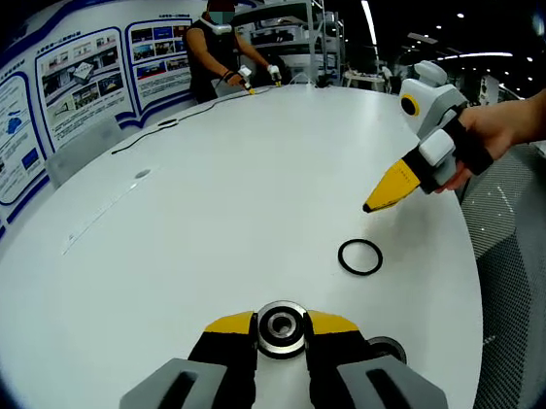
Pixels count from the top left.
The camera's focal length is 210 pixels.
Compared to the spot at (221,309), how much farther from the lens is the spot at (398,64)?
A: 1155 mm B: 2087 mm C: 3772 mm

C: 3772 mm

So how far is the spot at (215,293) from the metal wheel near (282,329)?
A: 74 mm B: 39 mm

A: 74 mm

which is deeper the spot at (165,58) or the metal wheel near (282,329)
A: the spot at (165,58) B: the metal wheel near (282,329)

A: the spot at (165,58)

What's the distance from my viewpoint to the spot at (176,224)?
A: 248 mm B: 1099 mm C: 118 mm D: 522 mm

A: 248 mm

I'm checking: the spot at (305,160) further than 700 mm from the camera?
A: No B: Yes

A: No

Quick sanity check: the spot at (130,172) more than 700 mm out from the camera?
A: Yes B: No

B: No

